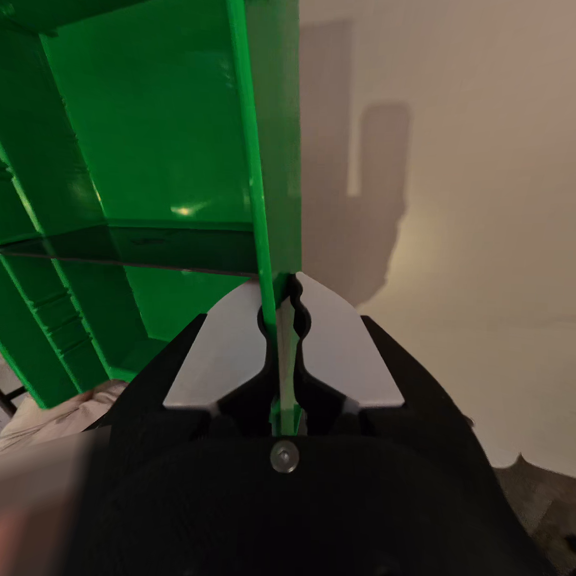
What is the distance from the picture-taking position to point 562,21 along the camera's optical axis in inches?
8.13

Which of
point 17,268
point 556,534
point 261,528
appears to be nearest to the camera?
point 261,528

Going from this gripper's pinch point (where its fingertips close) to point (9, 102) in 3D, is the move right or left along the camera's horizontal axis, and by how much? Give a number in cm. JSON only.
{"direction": "left", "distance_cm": 16.7}

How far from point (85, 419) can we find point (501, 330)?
0.752 m

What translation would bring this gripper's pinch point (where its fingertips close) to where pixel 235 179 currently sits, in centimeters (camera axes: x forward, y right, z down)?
(1.5, -3.4, -6.5)

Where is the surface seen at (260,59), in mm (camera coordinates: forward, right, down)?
(78, -9, -74)

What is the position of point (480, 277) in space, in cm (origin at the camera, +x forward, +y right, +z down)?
(28.5, 22.7, -1.3)

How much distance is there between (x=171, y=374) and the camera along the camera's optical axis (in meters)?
0.072

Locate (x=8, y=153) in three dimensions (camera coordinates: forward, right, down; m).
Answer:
(0.149, -0.172, -0.083)

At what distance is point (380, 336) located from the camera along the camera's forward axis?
8.5 cm

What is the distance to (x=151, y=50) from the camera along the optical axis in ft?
0.465

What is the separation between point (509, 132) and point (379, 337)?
296 millimetres

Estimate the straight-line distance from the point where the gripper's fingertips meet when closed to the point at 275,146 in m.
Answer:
0.070

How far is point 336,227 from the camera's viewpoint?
0.321 metres

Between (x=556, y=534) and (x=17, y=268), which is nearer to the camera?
(x=17, y=268)

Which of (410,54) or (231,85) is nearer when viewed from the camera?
(231,85)

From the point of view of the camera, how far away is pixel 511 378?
309 millimetres

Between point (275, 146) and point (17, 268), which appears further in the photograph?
point (17, 268)

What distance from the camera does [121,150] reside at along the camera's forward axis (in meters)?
0.172

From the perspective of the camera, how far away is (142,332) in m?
0.245

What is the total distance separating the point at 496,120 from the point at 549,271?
0.556 ft

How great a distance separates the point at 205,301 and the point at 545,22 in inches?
15.04

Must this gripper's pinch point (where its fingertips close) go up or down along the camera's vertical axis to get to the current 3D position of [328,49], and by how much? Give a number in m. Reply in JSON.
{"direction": "up", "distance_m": 0.255}

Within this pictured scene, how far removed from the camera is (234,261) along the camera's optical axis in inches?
4.96

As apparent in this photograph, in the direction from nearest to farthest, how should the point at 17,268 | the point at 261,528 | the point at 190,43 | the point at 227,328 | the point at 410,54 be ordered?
the point at 261,528
the point at 227,328
the point at 190,43
the point at 17,268
the point at 410,54

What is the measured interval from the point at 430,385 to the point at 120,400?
86mm

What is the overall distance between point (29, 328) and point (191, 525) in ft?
0.715
